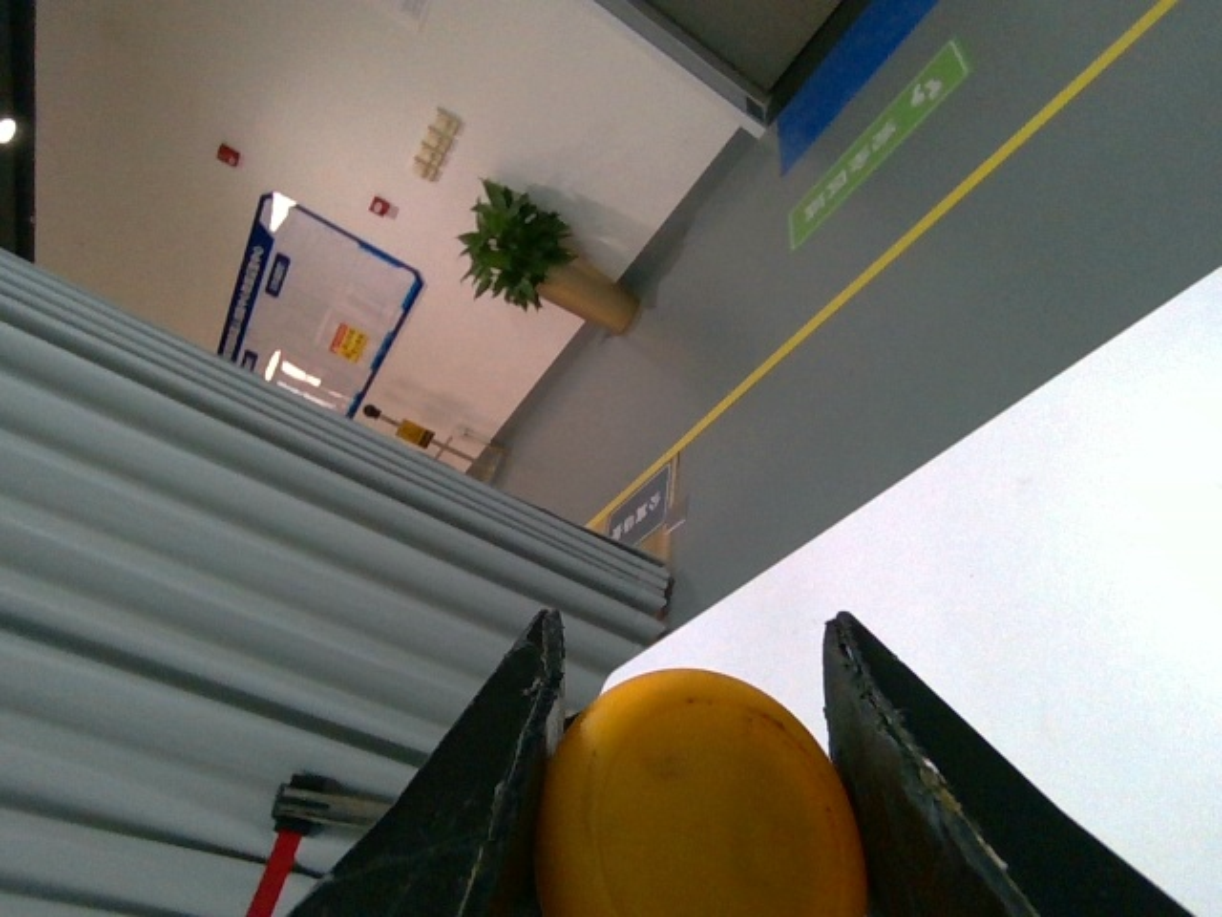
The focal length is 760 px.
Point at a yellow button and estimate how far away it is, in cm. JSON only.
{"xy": [697, 805], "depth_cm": 7.6}
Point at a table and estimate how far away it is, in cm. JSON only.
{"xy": [1070, 575], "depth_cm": 41.4}
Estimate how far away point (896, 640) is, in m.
0.50
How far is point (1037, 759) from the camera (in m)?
0.39
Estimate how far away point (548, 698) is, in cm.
8.2
